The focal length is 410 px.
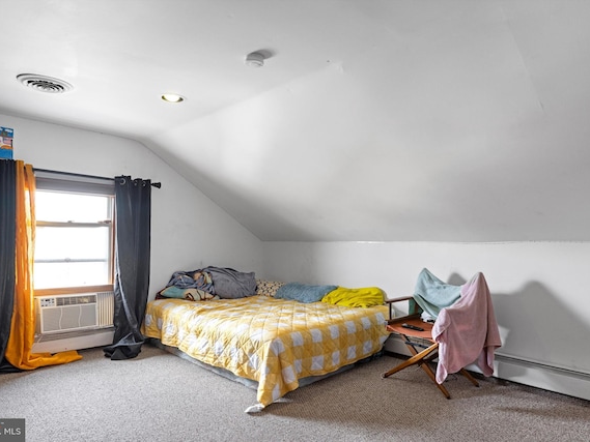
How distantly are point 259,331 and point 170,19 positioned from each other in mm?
2077

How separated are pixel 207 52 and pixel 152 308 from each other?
277 centimetres

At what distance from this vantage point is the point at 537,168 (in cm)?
254

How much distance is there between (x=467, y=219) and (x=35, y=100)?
3.53 metres

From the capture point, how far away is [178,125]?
3.72 metres

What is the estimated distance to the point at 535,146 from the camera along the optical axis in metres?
2.40

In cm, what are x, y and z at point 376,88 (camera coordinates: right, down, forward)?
(49, -79, 246)

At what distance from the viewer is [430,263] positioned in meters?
3.76

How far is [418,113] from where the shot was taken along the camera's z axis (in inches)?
98.7

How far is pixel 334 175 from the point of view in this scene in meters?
3.45

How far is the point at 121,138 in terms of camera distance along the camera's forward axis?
13.9ft

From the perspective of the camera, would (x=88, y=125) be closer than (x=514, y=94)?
No

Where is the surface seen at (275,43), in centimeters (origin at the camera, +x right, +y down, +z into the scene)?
(-11, -94, 217)

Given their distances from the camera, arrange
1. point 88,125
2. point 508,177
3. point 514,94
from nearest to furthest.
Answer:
1. point 514,94
2. point 508,177
3. point 88,125

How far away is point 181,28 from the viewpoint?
80.1 inches

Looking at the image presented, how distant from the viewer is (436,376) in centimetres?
296

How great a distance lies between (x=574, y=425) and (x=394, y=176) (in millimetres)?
1939

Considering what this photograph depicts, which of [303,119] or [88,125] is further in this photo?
[88,125]

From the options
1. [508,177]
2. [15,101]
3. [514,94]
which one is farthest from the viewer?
[15,101]

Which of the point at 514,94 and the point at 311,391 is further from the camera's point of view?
the point at 311,391

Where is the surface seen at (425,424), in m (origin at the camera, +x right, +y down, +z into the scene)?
(0.79, 1.24, 2.50)

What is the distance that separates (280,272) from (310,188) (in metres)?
1.78

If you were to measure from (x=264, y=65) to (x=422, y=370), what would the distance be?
2.71 m
